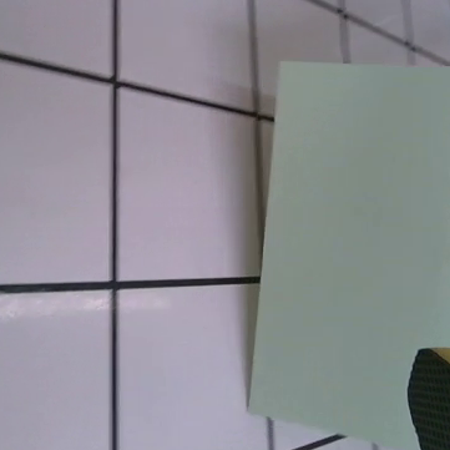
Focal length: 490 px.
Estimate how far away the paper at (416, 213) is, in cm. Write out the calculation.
True span ≈ 19.0 cm
Endpoints: (397, 448), (429, 68)
Apparent span = √((429 - 397)² + (448 - 68)²) = 381 px
Distance from the camera = focal length × true span / apparent span = 490 × 19.0 / 381 = 24.4 cm
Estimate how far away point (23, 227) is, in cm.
21.0
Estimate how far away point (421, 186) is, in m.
0.24
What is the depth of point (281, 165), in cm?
25.7
